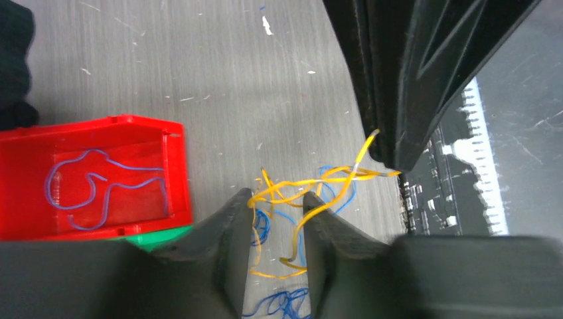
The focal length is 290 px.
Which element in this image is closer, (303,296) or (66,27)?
(303,296)

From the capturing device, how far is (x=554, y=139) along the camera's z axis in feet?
1.300

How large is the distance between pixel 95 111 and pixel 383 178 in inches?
15.19

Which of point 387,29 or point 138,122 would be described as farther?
point 138,122

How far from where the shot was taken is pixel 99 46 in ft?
1.244

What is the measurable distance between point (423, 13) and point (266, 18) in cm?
36.7

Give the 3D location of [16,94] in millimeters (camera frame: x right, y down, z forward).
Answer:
(-193, -49, 207)

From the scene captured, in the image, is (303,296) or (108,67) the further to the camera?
(108,67)

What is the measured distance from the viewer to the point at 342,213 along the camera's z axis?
0.370 metres

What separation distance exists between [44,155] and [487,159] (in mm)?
562

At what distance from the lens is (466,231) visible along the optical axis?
1.227 ft

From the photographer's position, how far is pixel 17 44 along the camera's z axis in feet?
0.728

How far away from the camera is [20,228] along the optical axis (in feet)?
0.957

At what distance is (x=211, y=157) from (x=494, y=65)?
1.371 feet

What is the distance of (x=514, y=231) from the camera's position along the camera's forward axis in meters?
0.377

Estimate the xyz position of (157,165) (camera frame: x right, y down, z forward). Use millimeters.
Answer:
(-156, 5, 360)

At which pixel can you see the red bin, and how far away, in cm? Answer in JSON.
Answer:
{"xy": [176, 173], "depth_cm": 32.7}

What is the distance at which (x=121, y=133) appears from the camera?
31.7 cm
